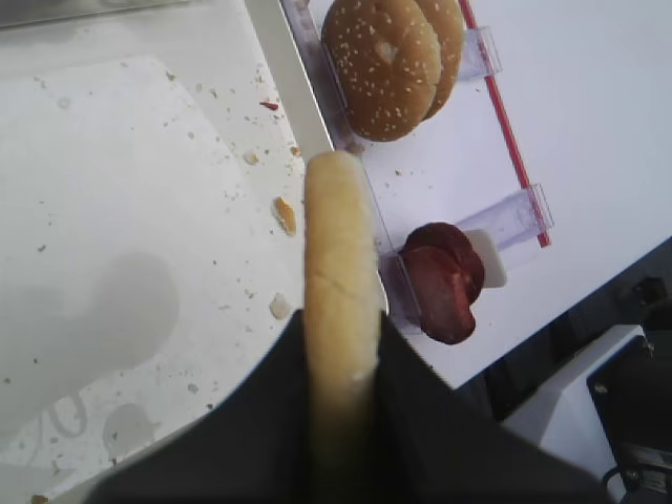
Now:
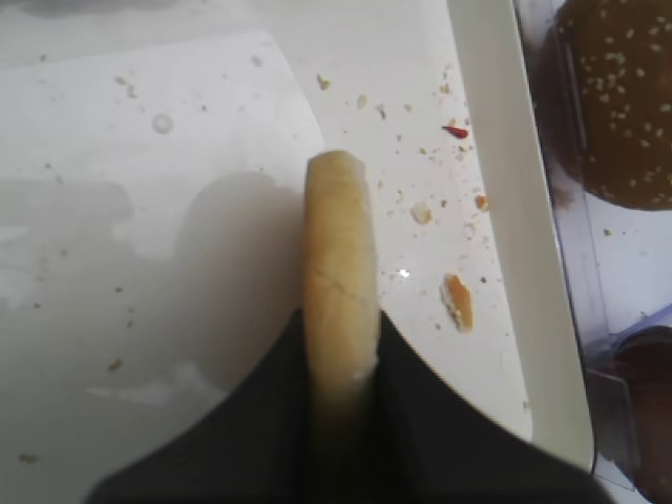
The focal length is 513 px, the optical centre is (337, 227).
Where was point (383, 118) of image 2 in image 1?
[215, 97]
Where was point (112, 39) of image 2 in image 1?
[29, 55]
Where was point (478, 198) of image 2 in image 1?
[292, 149]
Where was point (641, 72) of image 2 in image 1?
[355, 52]
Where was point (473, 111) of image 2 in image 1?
[280, 93]
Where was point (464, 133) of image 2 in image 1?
[276, 107]
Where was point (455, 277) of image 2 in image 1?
[280, 199]
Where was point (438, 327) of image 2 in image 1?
[271, 232]
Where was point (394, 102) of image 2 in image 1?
[222, 88]
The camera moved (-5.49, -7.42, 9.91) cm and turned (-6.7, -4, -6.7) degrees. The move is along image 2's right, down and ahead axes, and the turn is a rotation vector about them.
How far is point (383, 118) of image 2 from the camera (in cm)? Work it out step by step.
Match in image 1: (215, 97)
Lens distortion: small
Without the rotation = (215, 97) rotated by (6.7, 4, 6.7) degrees = (268, 21)
Parallax in x = 268 - 383 = -115 px
Pixels from centre = 268 - 337 = -69 px
Depth = (focal length * move right - pixels from centre * move ahead) / parallax = (513 * (-5.49) - (-69) * 9.91) / (-115) = (-2816.37 - (-683.79)) / (-115) = -2132.58 / (-115) = 18.5 cm
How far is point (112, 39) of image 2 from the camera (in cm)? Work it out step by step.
Match in image 1: (29, 55)
Lens distortion: small
Without the rotation = (29, 55) rotated by (6.7, 4, 6.7) degrees = (87, -41)
Parallax in y = -41 - 39 = -80 px
Pixels from centre = -41 - 227 = -268 px
Depth = (focal length * move down - pixels from centre * move ahead) / parallax = (513 * (-7.42) - (-268) * 9.91) / (-80) = (-3806.46 - (-2655.88)) / (-80) = -1150.58 / (-80) = 14.4 cm
